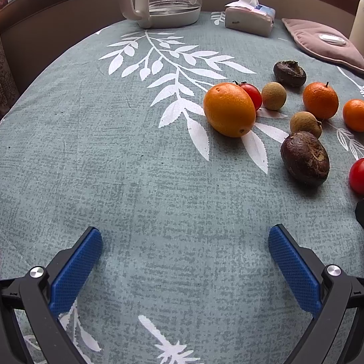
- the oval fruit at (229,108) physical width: 4.3 centimetres.
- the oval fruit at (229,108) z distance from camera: 13.9 centimetres.
